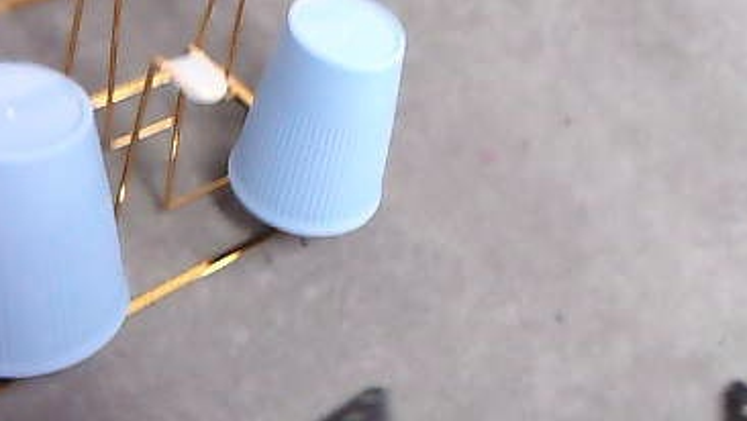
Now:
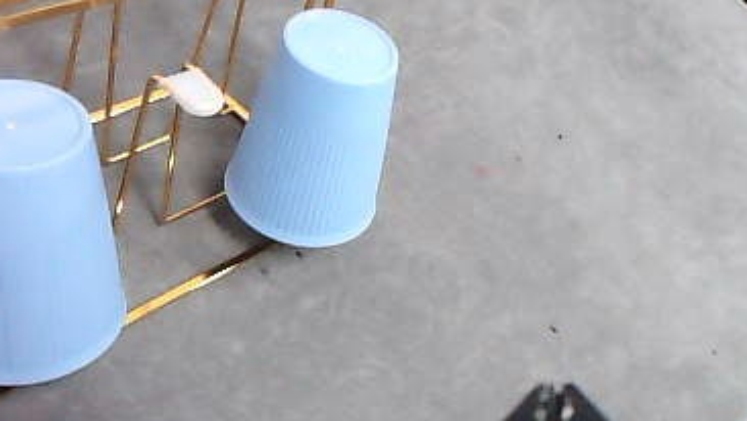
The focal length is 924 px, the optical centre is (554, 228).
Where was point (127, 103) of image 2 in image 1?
[129, 88]
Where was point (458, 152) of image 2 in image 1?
[464, 137]
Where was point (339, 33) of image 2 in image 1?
[345, 16]
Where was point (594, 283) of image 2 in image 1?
[601, 271]
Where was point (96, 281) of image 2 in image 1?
[98, 271]
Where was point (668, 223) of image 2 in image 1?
[676, 211]
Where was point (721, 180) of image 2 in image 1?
[730, 167]
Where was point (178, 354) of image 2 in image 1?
[181, 343]
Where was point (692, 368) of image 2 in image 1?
[699, 359]
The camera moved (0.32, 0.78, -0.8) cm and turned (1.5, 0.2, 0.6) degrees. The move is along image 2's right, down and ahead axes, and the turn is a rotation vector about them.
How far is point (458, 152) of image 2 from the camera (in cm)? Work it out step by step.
In image 1: (464, 137)
Lens distortion: small
Without the rotation = (464, 137) rotated by (-1.5, -0.2, -0.6) degrees = (460, 162)
Parallax in y = 162 - 152 = 10 px
Pixels from centre = 162 - 228 = -66 px
Depth = (focal length * move down - pixels from centre * move ahead) / parallax = (924 * 0.78 - (-66) * (-0.8)) / 10 = (720.72 - 52.8) / 10 = 667.92 / 10 = 66.8 cm
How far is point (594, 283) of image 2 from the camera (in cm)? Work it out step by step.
In image 1: (601, 271)
Lens distortion: small
Without the rotation = (601, 271) rotated by (-1.5, -0.2, -0.6) degrees = (598, 295)
Parallax in y = 295 - 283 = 12 px
Pixels from centre = 295 - 228 = 67 px
Depth = (focal length * move down - pixels from centre * move ahead) / parallax = (924 * 0.78 - 67 * (-0.8)) / 12 = (720.72 - (-53.6)) / 12 = 774.32 / 12 = 64.5 cm
